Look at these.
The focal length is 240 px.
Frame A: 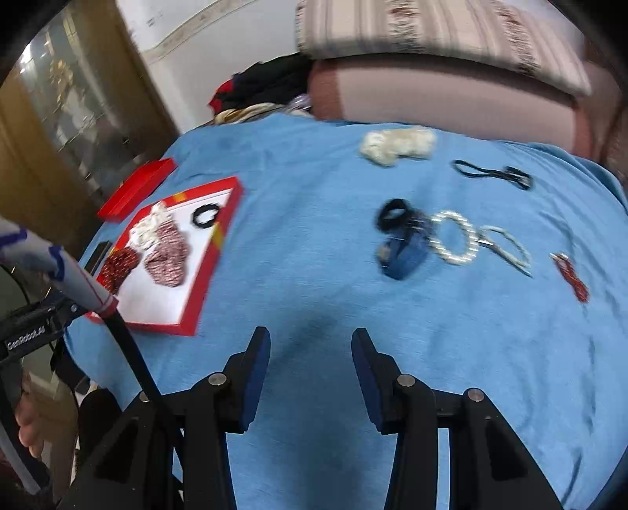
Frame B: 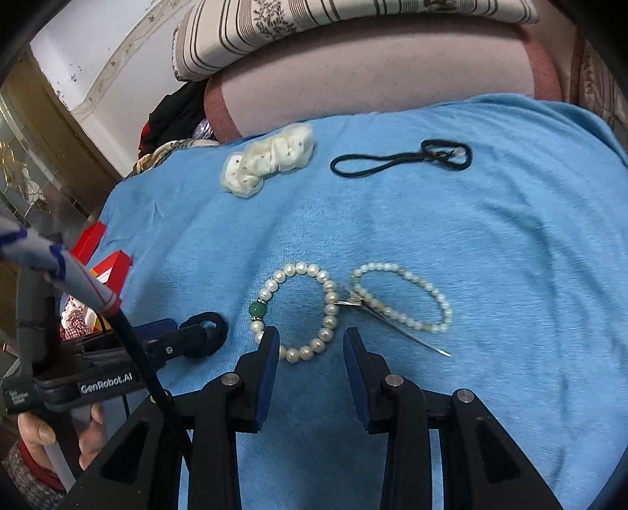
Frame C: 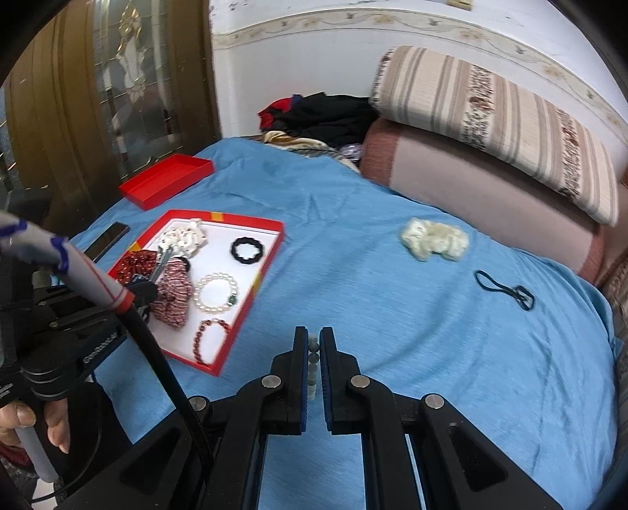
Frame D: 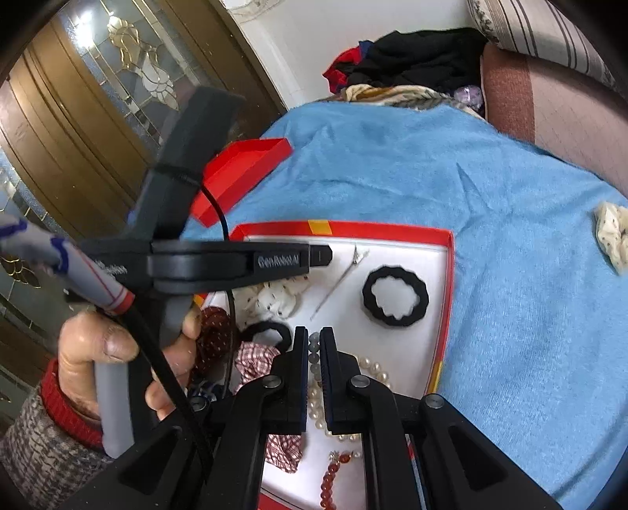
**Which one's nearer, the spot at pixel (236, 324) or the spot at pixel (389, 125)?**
spot at pixel (236, 324)

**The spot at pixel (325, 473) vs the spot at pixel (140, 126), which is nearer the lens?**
spot at pixel (325, 473)

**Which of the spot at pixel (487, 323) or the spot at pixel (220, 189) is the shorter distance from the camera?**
spot at pixel (487, 323)

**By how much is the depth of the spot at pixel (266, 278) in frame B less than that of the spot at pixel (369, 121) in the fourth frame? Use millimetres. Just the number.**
183

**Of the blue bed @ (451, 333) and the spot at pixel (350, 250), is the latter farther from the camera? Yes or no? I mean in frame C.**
Yes.

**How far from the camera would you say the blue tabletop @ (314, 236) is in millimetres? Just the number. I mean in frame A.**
281

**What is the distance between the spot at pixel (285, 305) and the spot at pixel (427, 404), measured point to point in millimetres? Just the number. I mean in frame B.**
124

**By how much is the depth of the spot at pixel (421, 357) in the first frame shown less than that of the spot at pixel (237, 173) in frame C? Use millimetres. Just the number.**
412

